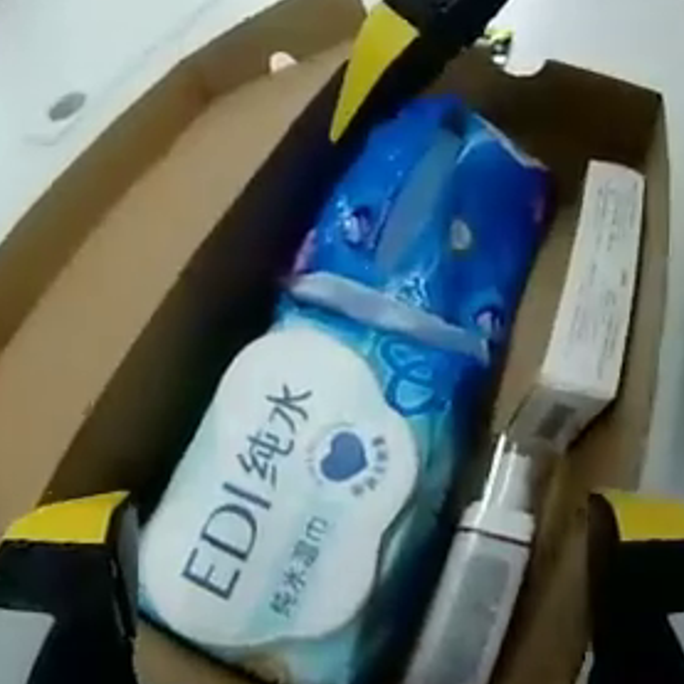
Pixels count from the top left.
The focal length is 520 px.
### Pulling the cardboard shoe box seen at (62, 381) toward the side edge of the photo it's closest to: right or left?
left

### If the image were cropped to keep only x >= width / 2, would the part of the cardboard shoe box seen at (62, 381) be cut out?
yes

